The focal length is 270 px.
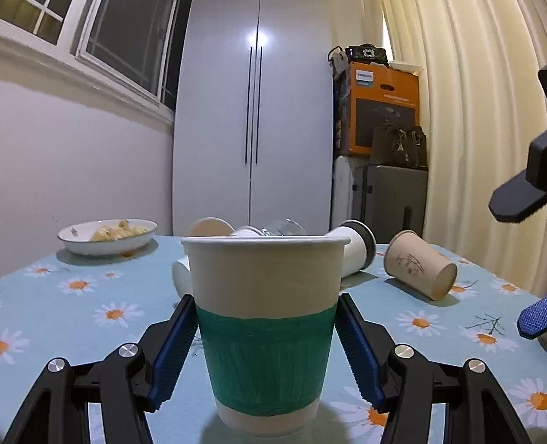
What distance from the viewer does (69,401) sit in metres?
0.047

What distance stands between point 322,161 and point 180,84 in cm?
105.2

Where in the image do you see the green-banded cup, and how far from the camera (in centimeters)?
(265, 324), 8.5 centimeters

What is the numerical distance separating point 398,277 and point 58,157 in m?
0.928

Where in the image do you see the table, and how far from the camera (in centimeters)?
(52, 315), 18.6 centimeters

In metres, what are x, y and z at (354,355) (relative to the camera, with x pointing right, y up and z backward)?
(0.030, -0.049, -0.087)

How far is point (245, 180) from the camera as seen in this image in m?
1.612

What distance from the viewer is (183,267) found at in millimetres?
231

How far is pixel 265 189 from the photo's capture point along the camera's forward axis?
162.4cm

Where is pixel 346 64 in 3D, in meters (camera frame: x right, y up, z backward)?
(0.429, 0.931, -1.329)

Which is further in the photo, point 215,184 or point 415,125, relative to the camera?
point 215,184

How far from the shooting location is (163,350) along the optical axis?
0.244 feet

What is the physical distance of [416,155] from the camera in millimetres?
1129

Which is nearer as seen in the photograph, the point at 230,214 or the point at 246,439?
the point at 246,439

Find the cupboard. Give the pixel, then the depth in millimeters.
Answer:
[254,87], 1518 millimeters

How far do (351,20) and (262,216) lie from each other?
160.9cm

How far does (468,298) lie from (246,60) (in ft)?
5.643

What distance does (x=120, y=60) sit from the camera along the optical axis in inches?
35.56

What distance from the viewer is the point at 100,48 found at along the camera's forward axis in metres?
0.731

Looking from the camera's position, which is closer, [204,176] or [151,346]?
[151,346]
